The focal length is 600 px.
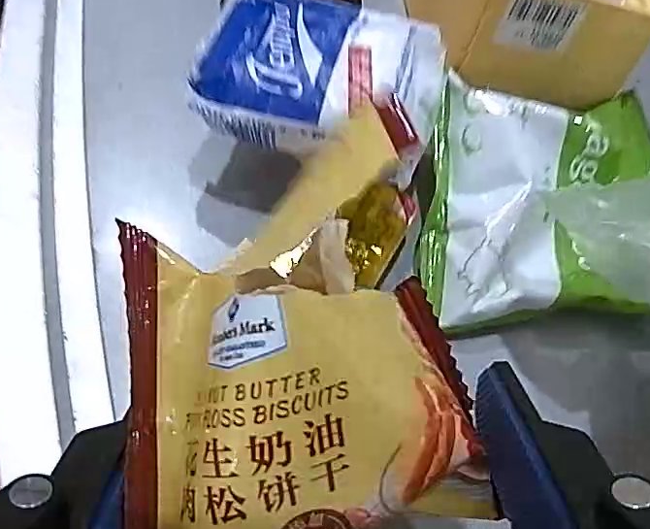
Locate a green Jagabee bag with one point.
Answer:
(528, 204)

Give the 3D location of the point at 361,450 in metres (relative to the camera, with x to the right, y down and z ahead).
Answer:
(0.005, 0.028, 0.085)

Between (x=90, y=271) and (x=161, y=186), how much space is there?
1.52 inches

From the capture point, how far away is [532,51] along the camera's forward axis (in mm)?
194

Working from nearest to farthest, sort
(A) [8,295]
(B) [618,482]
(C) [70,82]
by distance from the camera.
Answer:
(B) [618,482], (A) [8,295], (C) [70,82]

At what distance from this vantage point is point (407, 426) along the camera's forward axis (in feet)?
0.29

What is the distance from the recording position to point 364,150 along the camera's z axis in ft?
0.43

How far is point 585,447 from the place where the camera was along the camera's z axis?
0.09 meters

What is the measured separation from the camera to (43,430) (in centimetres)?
13.5

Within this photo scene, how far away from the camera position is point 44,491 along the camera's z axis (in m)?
0.07

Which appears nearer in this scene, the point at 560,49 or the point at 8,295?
the point at 8,295

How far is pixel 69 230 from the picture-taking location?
17.9 cm

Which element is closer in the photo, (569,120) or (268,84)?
(268,84)

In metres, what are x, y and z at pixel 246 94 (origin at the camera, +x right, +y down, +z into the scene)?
(-0.022, -0.047, 0.160)

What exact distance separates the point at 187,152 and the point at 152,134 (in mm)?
15

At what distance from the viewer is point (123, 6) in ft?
0.76

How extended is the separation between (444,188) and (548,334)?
6.3 centimetres

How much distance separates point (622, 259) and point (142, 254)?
4.44 inches
